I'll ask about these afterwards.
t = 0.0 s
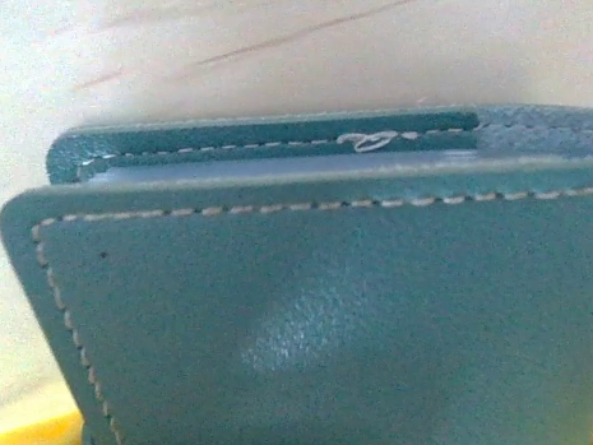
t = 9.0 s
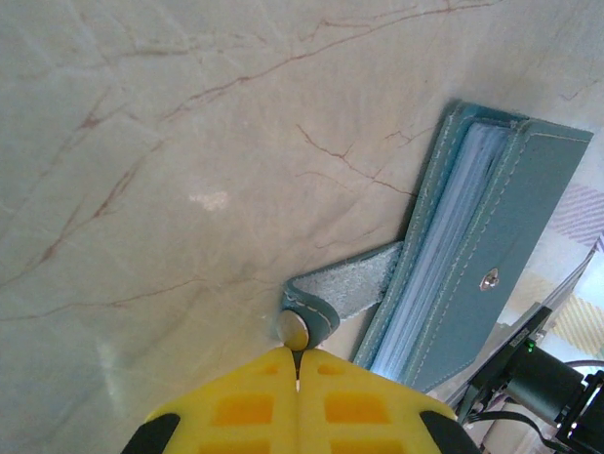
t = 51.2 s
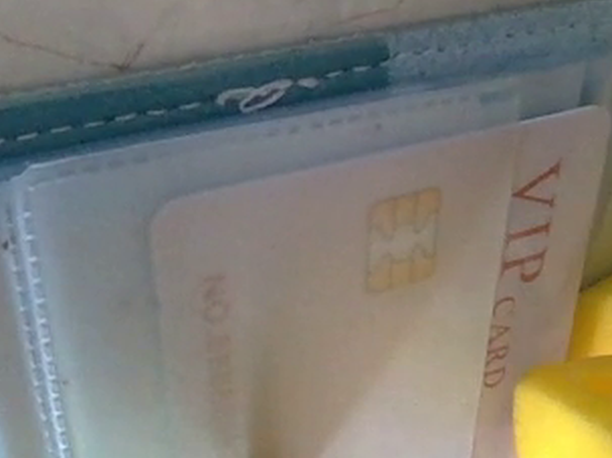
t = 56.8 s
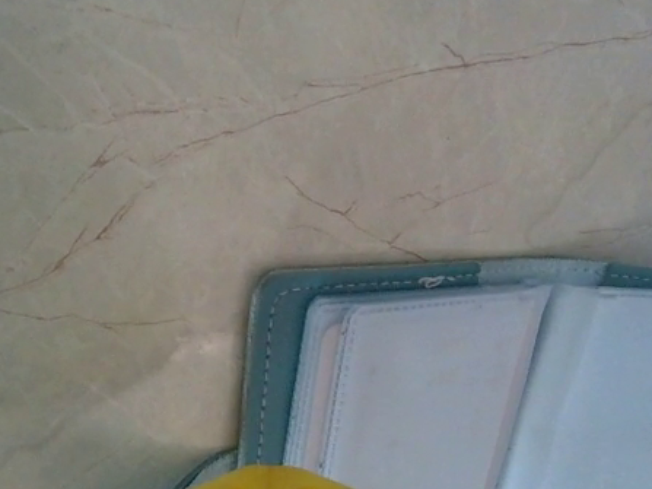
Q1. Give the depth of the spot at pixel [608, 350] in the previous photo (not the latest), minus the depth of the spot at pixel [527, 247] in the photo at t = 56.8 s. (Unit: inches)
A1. -1.6 inches

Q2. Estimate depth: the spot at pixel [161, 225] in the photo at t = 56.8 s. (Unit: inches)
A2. 3.9 inches

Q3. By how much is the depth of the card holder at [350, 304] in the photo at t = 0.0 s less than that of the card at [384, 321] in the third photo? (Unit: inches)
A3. 1.4 inches

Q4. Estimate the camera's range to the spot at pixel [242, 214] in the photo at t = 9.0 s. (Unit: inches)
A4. 2.7 inches

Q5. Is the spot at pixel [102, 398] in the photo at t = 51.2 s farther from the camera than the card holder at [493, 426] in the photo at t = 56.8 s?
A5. no

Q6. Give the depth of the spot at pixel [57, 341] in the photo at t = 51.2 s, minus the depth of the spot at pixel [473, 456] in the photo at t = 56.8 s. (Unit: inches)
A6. -2.8 inches

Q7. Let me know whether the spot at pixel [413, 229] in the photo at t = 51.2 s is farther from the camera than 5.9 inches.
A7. no

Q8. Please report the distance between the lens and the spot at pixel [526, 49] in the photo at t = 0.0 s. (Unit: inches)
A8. 2.7 inches

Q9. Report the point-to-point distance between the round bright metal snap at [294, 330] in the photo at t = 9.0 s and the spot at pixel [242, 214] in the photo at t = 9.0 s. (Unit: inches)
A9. 1.3 inches

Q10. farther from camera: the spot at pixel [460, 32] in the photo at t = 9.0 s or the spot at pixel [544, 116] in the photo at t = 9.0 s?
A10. the spot at pixel [544, 116] in the photo at t = 9.0 s

